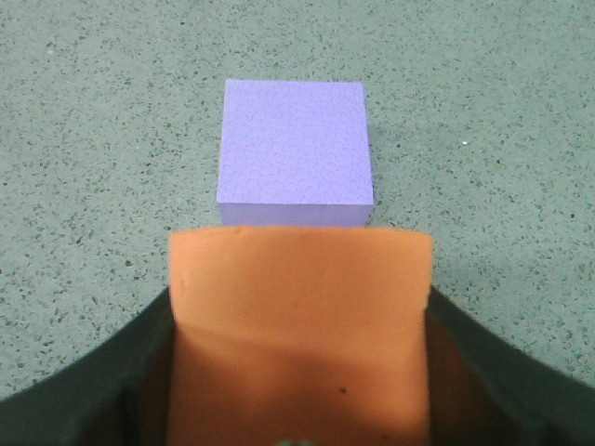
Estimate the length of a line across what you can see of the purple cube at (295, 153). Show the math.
Physical size ~ 5.9 cm
Edge pixels: (221, 152), (368, 155)
Size in pixels = sqrt((368 - 221)**2 + (155 - 152)**2) = 147 px
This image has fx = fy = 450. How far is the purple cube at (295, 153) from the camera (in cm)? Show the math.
Depth = focal length * physical size / size in pixels = 450 * 5.9 / 147 = 18.1 cm
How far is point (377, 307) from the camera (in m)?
0.094
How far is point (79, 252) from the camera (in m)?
0.224
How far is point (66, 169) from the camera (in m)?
0.245
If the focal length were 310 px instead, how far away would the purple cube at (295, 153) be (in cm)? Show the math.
Depth = focal length * physical size / size in pixels = 310 * 5.9 / 147 = 12.4 cm
